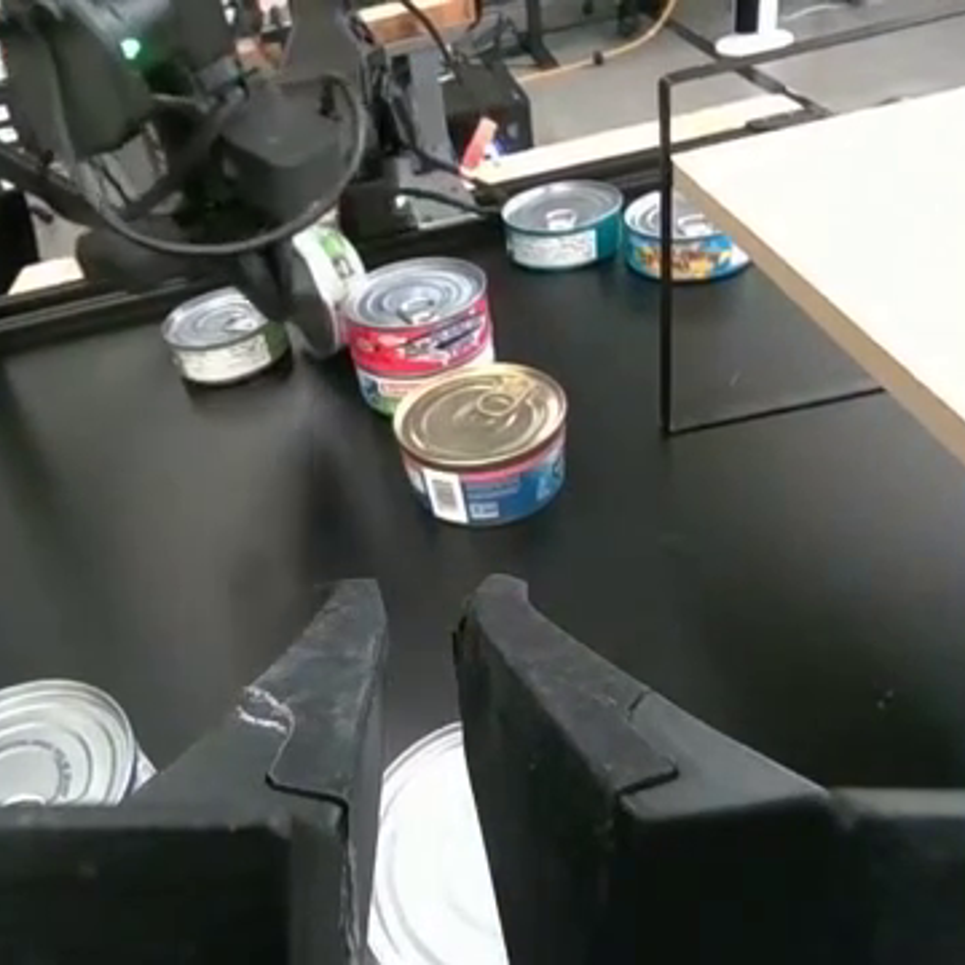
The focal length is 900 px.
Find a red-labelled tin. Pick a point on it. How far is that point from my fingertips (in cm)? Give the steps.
Where the fingertips would meet: pixel (450, 634), depth ≈ 10.9 cm
Red-labelled tin: pixel (416, 320), depth ≈ 48.6 cm
Ahead = object depth - fingertip depth = 48.6 - 10.9 = 37.7 cm
Right of the fingertips ≈ 1.8 cm
Down from the fingertips ≈ -10.6 cm
Total distance = sqrt(ahead^2 + right^2 + down^2) = sqrt(37.7^2 + 1.8^2 + (-10.6)^2) = 39.2 cm
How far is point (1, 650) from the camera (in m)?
0.443
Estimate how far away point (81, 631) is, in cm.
44.1
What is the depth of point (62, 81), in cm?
36.4
